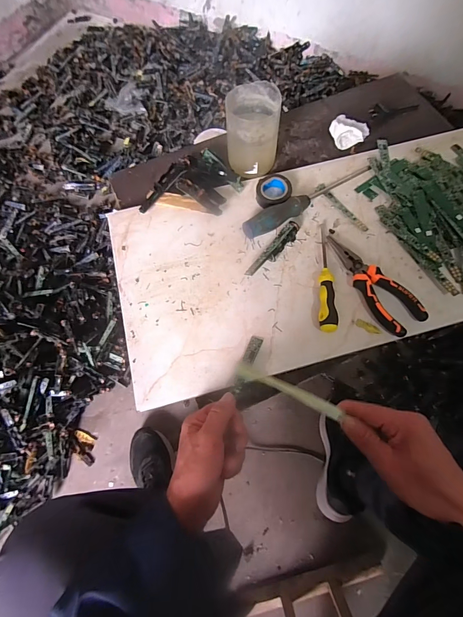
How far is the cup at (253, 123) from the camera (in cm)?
46.2
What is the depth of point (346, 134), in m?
0.516
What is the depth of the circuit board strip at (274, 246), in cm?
43.3
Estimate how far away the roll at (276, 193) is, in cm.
47.1
